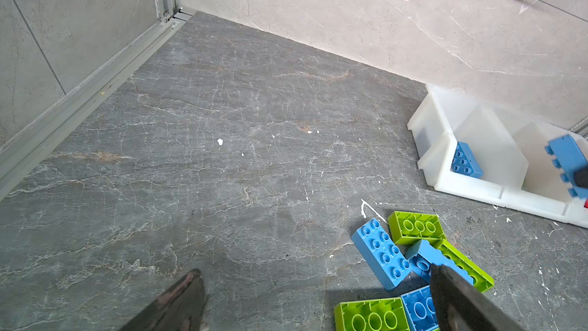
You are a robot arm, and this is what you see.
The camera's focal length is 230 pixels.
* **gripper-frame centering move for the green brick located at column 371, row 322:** 4.7 cm to the right and 13.8 cm down
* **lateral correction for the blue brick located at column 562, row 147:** right
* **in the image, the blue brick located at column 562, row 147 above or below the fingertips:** above
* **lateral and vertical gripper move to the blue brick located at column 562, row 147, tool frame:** 27.6 cm to the right and 2.7 cm down
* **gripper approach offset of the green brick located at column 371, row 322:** 6.2 cm
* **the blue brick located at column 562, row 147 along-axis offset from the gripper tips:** 17.1 cm
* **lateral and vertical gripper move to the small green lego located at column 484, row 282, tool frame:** 18.0 cm to the right and 14.5 cm down
